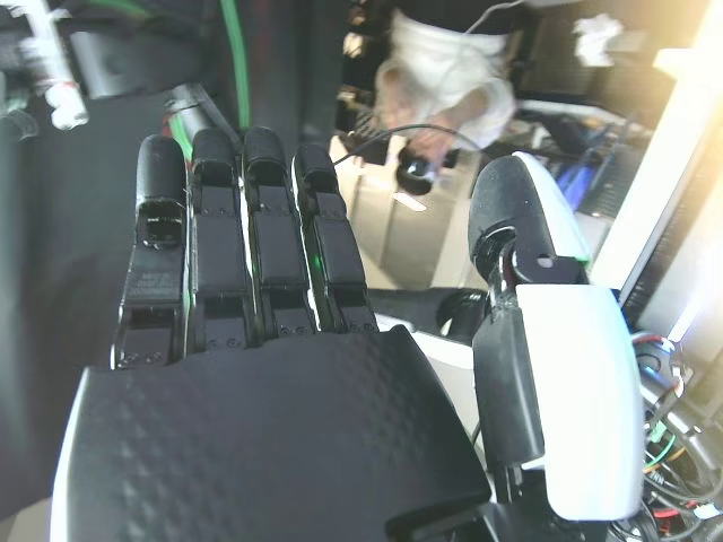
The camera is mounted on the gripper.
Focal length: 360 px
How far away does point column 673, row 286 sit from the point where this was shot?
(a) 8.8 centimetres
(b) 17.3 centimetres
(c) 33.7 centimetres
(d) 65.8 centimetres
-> c
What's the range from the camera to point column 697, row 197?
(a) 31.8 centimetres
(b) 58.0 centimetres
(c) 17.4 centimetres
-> a
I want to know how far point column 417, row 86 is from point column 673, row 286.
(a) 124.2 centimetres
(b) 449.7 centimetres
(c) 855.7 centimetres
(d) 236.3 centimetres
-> a
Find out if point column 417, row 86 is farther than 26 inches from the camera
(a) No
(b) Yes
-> b
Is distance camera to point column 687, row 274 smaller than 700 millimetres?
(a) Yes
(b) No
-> a
